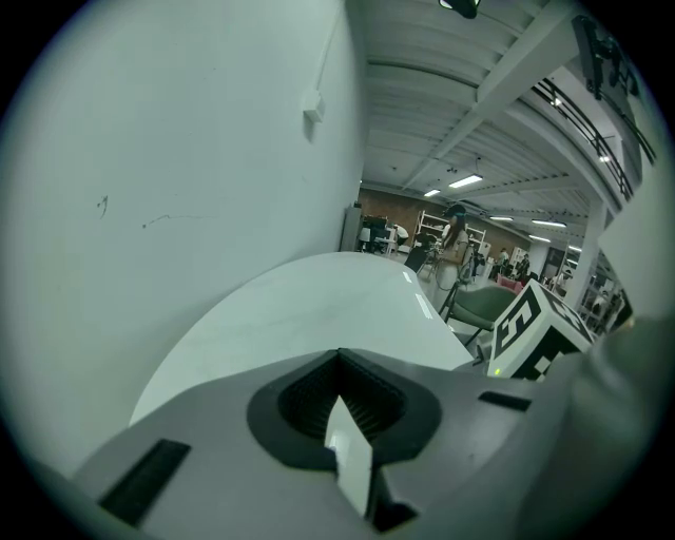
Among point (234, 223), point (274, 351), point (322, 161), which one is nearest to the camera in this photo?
point (274, 351)

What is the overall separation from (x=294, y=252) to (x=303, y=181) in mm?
283

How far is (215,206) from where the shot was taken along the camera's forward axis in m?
0.25

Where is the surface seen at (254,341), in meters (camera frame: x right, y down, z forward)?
(-0.133, 0.117, 0.234)

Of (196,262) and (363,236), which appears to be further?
(363,236)

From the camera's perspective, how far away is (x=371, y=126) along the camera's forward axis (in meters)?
2.06

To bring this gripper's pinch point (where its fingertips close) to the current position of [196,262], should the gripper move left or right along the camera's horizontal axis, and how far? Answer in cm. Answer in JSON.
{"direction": "left", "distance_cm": 26.1}

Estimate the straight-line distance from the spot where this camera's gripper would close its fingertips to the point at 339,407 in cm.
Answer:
13.0

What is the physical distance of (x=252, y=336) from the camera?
0.24 metres

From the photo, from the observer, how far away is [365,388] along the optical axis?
7.3cm

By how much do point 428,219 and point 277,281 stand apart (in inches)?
189.06

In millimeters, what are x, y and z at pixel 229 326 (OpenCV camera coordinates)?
(-190, 101, 246)

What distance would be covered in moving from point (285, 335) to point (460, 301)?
126.5 centimetres

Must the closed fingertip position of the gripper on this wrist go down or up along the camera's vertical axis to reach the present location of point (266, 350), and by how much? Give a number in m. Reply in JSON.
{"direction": "down", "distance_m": 0.073}

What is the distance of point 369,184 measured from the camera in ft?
13.81

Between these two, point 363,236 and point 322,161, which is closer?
point 322,161

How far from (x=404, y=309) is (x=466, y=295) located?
0.92 m

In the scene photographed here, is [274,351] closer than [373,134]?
Yes

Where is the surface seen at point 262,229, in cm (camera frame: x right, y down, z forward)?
(-20.1, -11.3, 40.7)

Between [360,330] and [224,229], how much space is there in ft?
1.14

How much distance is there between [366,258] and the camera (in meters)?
0.85

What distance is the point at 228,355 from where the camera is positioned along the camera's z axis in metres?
0.19

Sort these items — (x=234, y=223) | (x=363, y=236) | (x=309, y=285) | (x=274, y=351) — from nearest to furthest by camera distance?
(x=274, y=351), (x=234, y=223), (x=309, y=285), (x=363, y=236)

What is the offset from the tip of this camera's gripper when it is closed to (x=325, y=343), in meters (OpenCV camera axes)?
(-0.026, 0.074, 0.153)

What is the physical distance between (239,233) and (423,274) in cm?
459.5

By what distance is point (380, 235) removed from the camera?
13.010 ft

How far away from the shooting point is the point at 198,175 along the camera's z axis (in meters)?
0.19
